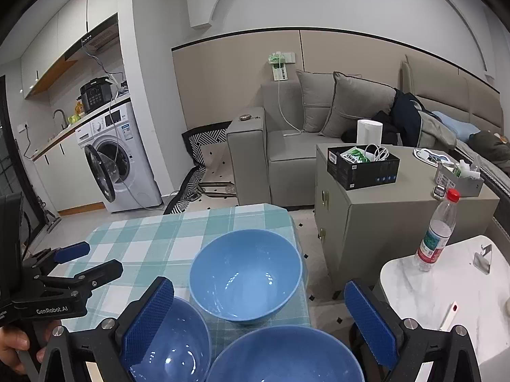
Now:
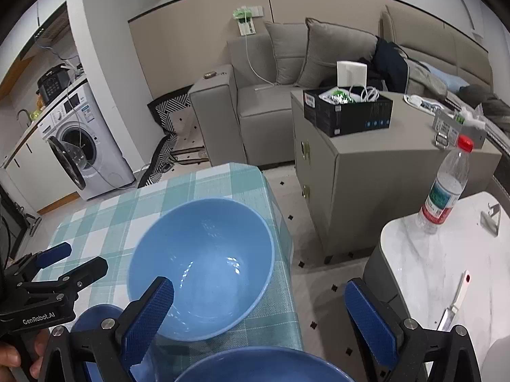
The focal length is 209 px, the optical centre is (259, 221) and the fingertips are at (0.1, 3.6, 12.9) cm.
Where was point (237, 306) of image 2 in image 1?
[267, 309]
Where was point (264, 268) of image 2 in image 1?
[292, 282]
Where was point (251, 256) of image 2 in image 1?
[282, 273]
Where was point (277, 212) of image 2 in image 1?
[299, 247]
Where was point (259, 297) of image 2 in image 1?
[285, 301]
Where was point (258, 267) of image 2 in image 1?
[287, 281]
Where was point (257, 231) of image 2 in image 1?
[289, 256]
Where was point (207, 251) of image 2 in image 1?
[248, 268]
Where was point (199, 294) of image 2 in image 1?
[238, 298]
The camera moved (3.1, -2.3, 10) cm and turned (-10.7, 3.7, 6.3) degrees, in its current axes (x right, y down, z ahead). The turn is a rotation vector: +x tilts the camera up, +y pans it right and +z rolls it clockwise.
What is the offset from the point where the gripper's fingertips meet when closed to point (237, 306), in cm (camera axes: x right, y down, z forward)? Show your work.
In image 1: (267, 309)
Lens distortion: small
With the camera's turn undone = (267, 309) rotated by (10.7, -3.7, -6.3) degrees = (260, 265)
Parallax in y = 265 − 306 = -41 px
Pixels from centre = 265 − 221 = 44 px
Depth = (focal length × move down − pixels from centre × move ahead) / parallax = (209 × (-2.3) − 44 × 10) / (-41) = (-480.7 − 440) / (-41) = -920.7 / (-41) = 22.5 cm
Right of the camera ≈ -2.4 cm
Down from the camera ≈ 9.8 cm
From the fingertips = (right, down, depth) − fingertips = (-2.4, 9.8, 22.5) − (0.1, 3.6, 12.9) = (-2.5, 6.2, 9.6) cm
Between the fingers? no
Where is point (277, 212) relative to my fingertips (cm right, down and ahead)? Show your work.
In image 1: (299, 247)
Lens distortion: small
With the camera's turn undone = (299, 247) rotated by (10.7, -3.7, -6.3) degrees = (285, 204)
Parallax in x = 285 − 277 = 8 px, too small to triangulate
Depth ≈ 36.9 cm
Right of the camera = (x − centre x) × depth / focal length = (277 − 259) × 36.9 / 209 = 3.2 cm
Down from the camera = (y − centre y) × depth / focal length = (212 − 221) × 36.9 / 209 = -1.6 cm
From the fingertips = (right, down, depth) − fingertips = (3.2, -1.6, 36.9) − (0.1, 3.6, 12.9) = (3.1, -5.2, 24.0) cm
Between the fingers? no
